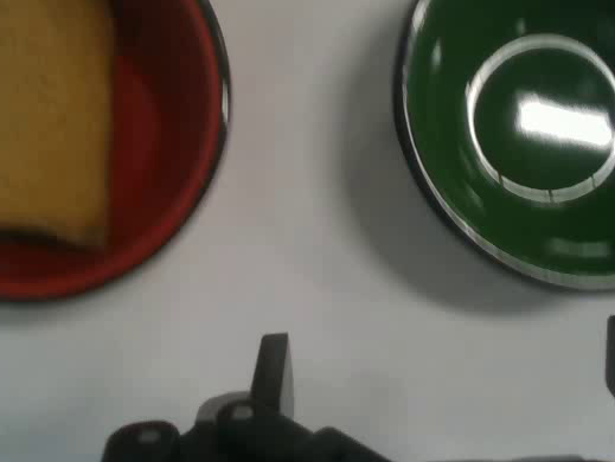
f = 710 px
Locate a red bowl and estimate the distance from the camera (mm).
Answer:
(165, 142), 315 millimetres
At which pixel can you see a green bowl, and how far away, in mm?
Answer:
(550, 119), 325 millimetres
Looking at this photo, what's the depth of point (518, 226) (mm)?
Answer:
around 309 millimetres
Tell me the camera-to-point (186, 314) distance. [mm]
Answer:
around 317 millimetres
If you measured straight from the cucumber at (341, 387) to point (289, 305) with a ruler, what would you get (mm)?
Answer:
This image doesn't seem to have a cucumber in it.
